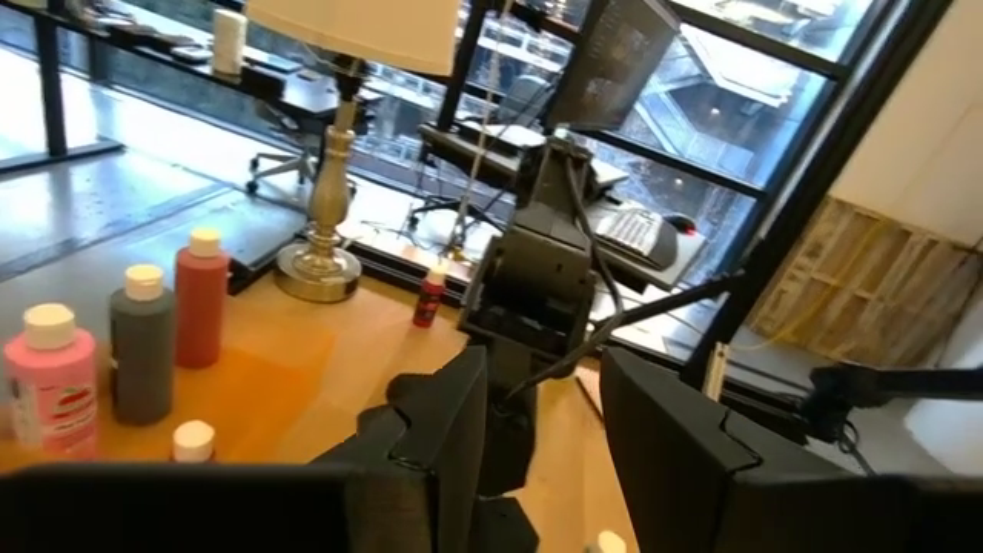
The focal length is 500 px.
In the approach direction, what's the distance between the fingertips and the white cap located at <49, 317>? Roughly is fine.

Roughly 22 centimetres.

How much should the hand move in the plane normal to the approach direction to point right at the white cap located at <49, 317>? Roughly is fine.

Left: 33 centimetres and down: 9 centimetres.

